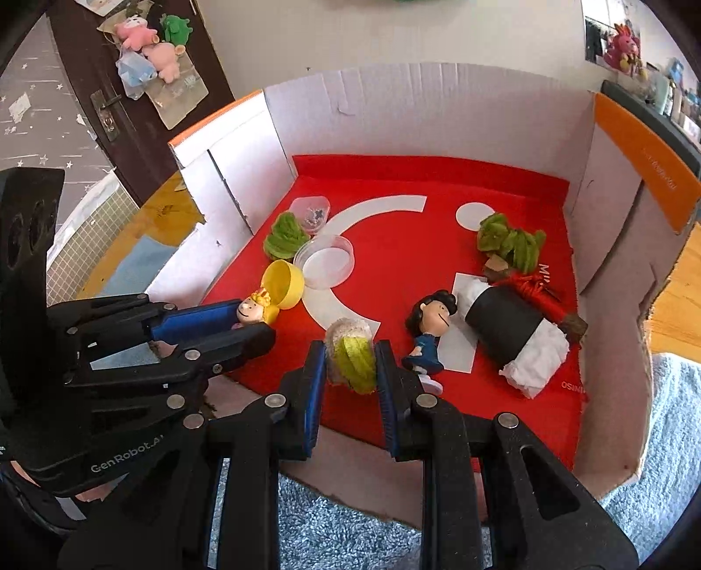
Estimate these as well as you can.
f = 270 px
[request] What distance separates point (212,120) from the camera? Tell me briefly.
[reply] Point (212,120) lies at roughly 6.4 inches from the camera.
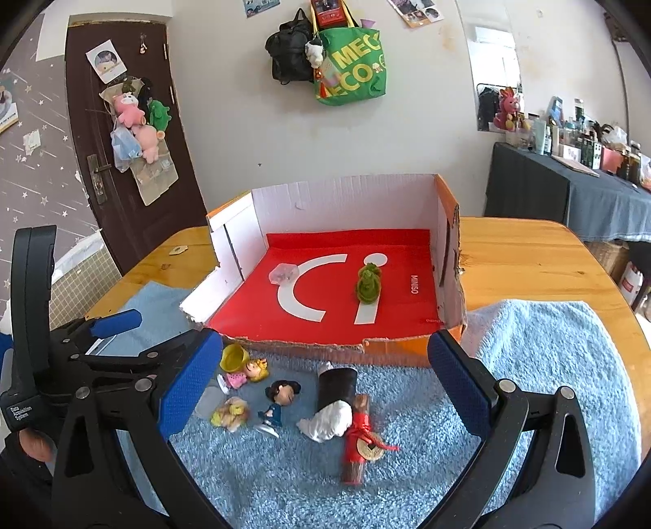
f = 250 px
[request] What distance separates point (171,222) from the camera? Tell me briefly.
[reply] Point (171,222) lies at roughly 53.8 inches from the camera.
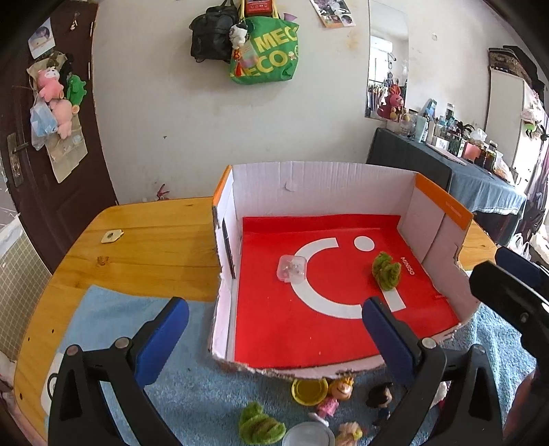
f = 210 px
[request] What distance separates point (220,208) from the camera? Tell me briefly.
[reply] Point (220,208) lies at roughly 7.1 inches from the camera.
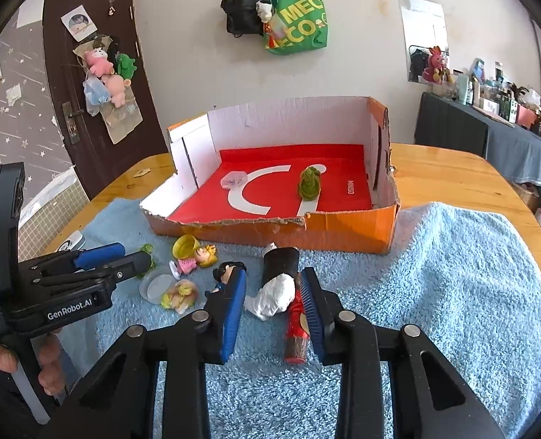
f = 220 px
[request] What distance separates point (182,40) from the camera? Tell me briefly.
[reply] Point (182,40) lies at roughly 39.7 inches from the camera.
